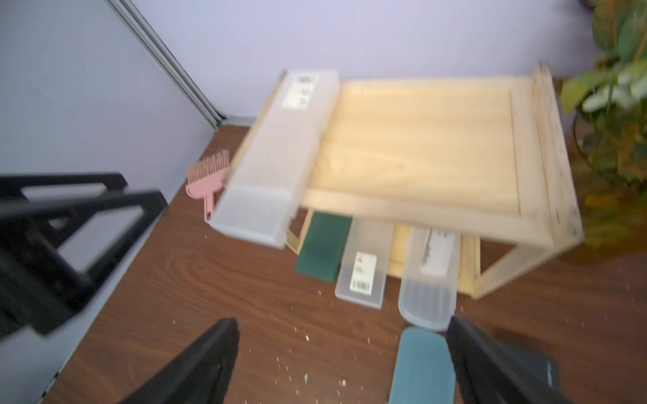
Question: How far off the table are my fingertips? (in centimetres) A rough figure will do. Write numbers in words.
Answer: Thirty-one centimetres.

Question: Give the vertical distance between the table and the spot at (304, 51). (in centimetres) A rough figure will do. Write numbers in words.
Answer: Twenty centimetres.

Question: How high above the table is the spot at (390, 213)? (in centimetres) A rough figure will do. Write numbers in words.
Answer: Twenty-three centimetres.

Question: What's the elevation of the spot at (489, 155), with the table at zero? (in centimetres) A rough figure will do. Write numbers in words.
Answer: Twenty-three centimetres.

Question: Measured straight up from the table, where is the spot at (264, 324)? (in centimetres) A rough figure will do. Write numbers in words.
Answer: Zero centimetres.

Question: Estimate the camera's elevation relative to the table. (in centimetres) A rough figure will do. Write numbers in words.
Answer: Forty-one centimetres.

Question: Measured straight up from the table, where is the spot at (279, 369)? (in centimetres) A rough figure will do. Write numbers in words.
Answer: Zero centimetres.

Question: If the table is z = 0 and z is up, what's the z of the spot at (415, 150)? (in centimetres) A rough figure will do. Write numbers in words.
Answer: Twenty-three centimetres.

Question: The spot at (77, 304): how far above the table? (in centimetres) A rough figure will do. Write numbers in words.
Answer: Thirty centimetres.

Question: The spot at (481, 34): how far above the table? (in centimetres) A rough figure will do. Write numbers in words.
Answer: Twenty centimetres.

